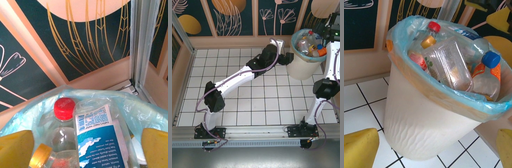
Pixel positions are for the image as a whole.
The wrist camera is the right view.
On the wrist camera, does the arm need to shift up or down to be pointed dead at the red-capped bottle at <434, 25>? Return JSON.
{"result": "up"}
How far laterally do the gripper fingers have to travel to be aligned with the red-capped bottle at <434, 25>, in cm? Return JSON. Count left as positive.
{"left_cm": 0.4}
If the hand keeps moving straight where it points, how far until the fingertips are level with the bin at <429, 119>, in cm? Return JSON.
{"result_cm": 10.9}
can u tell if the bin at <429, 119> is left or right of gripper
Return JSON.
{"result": "left"}
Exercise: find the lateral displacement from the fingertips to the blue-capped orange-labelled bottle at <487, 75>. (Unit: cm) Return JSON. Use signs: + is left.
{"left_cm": -9.9}
